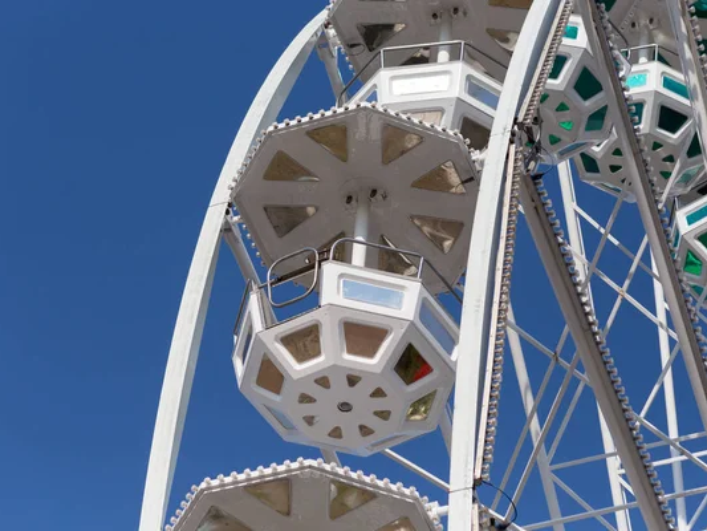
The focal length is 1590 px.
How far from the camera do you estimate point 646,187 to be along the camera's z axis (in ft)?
57.1

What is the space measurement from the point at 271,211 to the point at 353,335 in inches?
119

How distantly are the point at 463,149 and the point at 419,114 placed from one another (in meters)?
0.88

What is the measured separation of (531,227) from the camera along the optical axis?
1694 centimetres

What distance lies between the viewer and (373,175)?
55.0ft

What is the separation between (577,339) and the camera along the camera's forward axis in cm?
1691

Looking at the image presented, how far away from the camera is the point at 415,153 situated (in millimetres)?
16278

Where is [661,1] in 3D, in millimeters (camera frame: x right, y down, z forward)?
(4809, -4114, 24802)

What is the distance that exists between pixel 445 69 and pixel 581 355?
3.38 m

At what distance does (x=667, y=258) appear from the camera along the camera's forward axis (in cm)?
1720

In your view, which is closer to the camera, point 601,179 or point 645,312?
point 645,312

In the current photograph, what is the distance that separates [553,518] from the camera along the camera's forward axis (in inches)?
764

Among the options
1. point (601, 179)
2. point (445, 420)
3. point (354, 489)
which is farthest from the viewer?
point (601, 179)

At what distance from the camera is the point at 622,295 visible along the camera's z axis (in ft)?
64.2

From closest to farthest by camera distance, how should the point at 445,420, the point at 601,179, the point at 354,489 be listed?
the point at 354,489
the point at 445,420
the point at 601,179

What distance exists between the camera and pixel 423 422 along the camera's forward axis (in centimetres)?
1564

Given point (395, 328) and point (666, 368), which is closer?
point (395, 328)

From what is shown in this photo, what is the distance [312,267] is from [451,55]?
4737mm

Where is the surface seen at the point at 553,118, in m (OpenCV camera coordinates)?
(2.62, -1.91, 20.74)

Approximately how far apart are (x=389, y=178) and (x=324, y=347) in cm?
286

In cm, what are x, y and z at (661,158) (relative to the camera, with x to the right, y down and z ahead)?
(475, -165, 2447)

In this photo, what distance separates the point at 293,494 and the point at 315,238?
14.1ft
